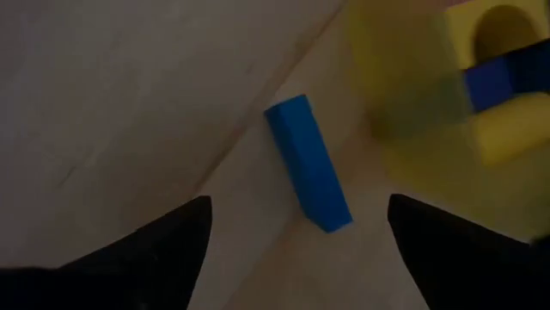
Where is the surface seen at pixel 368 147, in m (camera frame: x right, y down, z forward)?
(0.052, -0.006, 0.159)

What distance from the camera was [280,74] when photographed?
14.4cm

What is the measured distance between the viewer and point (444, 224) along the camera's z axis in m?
0.076

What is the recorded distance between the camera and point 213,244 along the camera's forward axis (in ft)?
0.469

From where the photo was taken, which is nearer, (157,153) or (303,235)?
(157,153)

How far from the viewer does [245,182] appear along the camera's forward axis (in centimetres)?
14.4

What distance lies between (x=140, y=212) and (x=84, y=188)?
0.027 m

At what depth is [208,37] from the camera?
0.135m

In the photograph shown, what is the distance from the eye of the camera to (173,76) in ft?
0.434

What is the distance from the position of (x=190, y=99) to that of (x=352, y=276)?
0.134 metres

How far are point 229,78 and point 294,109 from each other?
42 millimetres

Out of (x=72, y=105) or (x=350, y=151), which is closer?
(x=72, y=105)

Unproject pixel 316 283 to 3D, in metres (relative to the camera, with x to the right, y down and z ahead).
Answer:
(0.023, 0.072, 0.158)

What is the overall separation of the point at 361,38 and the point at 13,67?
16.3 centimetres

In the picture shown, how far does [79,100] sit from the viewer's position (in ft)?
0.407

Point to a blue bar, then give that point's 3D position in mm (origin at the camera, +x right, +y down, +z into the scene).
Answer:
(308, 164), at (14, 3, 121)

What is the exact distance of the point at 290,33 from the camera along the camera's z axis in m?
0.144
